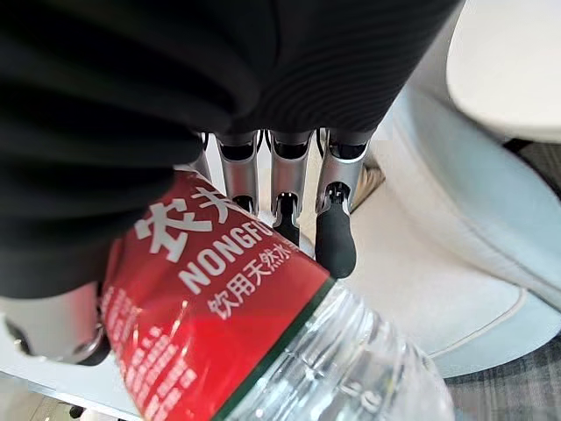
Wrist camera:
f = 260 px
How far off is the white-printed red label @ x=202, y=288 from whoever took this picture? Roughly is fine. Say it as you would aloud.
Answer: sixty-five millimetres
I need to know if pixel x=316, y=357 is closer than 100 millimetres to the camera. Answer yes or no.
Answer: yes
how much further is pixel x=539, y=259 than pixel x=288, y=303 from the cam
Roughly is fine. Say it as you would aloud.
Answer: three hundred twenty-nine millimetres
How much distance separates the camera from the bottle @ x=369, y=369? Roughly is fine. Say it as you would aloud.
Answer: sixty-three millimetres
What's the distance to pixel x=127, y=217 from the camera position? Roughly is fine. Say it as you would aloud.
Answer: sixty-one millimetres
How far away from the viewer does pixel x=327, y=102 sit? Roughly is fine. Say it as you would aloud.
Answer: seventy millimetres
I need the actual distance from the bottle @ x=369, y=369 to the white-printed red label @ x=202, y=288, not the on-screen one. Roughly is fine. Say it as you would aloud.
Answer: forty-four millimetres
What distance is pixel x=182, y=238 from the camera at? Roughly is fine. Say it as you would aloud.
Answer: seventy millimetres
